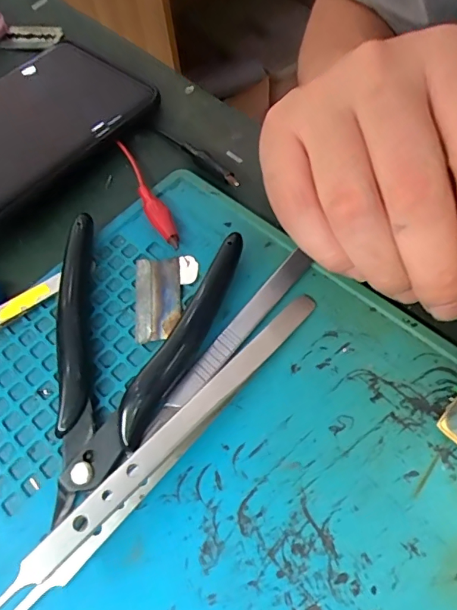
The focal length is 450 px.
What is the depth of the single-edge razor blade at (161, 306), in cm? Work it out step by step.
Opposite edges: (157, 260), (157, 341)
Physical span ≈ 3.4 cm
Span in the image = 341 − 260 = 81 px
Depth = focal length × physical span ÷ span in the image = 450 × 3.4 ÷ 81 = 18.9 cm
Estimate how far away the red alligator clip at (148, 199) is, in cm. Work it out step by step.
Opposite edges: (116, 141), (178, 247)
Physical span ≈ 5.8 cm
Span in the image = √((178 − 116)² + (247 − 141)²) = 123 px
Depth = focal length × physical span ÷ span in the image = 450 × 5.8 ÷ 123 = 21.2 cm
